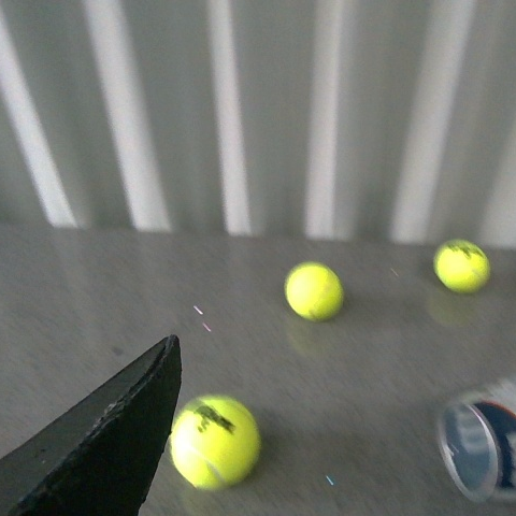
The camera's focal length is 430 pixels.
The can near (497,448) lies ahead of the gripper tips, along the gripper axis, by 12.5cm.
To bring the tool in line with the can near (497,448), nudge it right.
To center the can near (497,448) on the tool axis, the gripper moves 12.6cm to the right and 20.3cm down.
